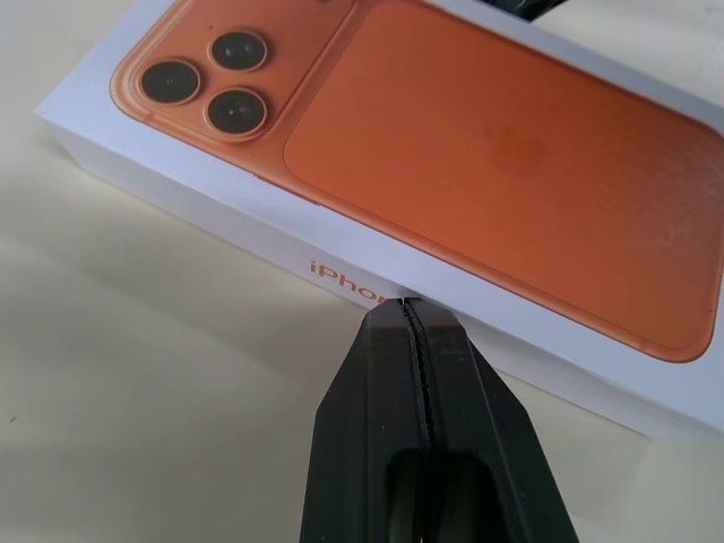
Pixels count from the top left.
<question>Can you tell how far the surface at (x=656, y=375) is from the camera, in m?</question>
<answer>About 0.087 meters</answer>
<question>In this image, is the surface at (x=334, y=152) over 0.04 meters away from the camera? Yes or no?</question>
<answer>Yes</answer>
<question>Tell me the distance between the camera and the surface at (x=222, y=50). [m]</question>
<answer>About 0.106 meters</answer>
